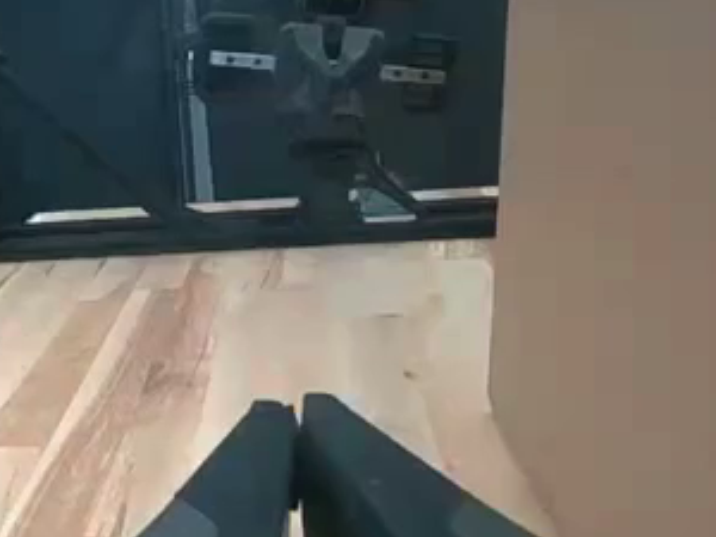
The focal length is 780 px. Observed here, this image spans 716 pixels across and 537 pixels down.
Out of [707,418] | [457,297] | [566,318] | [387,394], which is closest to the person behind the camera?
[707,418]

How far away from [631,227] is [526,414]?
142mm

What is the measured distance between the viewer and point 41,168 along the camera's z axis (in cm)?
74.3

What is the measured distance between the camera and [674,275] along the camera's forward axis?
0.25m

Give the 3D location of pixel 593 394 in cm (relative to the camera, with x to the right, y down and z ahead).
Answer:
(8.7, 4.8, 31.2)

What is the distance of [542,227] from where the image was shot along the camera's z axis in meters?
0.35

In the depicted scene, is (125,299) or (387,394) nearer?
(387,394)

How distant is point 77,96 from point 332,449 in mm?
724

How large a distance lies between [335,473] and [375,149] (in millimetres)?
707

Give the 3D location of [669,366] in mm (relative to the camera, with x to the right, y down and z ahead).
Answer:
(91, 30, 252)

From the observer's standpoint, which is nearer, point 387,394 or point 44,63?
point 387,394

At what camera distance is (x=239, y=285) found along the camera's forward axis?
65.4 centimetres

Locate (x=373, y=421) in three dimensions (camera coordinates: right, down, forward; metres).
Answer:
(0.007, 0.087, 0.445)

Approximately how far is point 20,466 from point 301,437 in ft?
1.19

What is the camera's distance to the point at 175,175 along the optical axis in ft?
2.51

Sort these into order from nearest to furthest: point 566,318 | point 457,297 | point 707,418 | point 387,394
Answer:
point 707,418 → point 566,318 → point 387,394 → point 457,297

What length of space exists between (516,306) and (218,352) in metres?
0.22

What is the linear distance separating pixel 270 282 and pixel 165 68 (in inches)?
9.83

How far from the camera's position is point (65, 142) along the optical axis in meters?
0.74

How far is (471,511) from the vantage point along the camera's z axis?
7.3cm

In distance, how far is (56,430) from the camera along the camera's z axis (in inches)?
16.94

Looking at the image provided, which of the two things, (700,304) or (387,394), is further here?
(387,394)

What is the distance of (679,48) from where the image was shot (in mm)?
238
